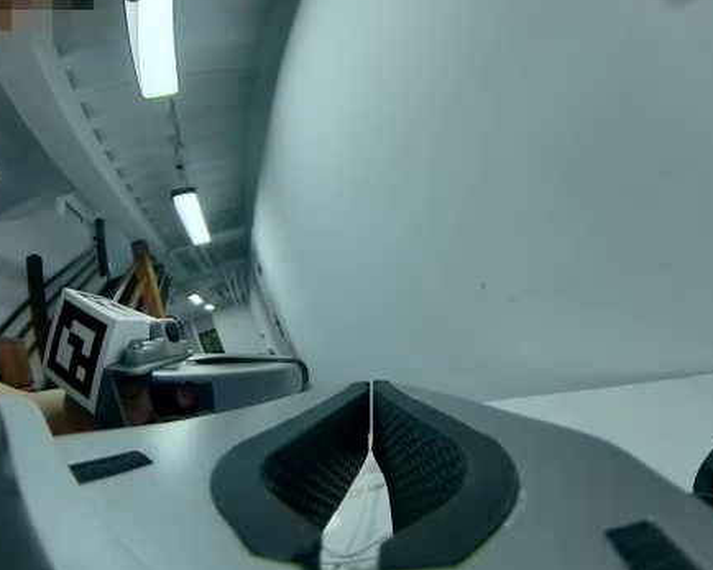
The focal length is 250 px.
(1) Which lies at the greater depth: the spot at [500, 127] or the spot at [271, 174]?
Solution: The spot at [271, 174].
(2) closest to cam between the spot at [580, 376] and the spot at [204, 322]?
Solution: The spot at [580, 376].
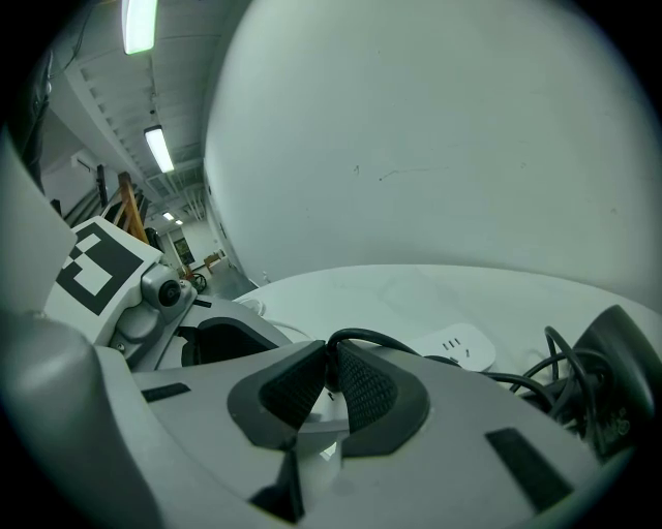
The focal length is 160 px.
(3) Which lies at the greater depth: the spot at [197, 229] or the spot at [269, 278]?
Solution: The spot at [197, 229].
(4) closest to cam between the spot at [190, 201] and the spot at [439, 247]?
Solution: The spot at [439, 247].
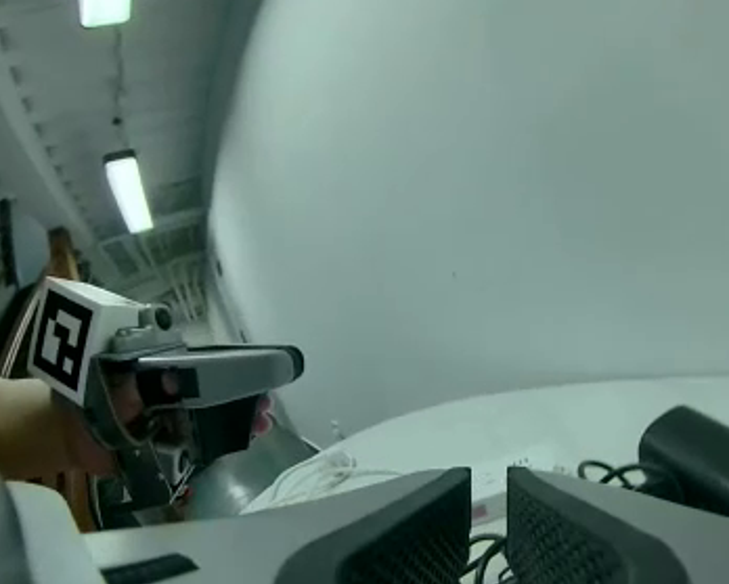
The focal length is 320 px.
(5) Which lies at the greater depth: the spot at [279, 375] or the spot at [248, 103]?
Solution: The spot at [248, 103].
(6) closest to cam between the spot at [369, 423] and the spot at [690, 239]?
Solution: The spot at [690, 239].
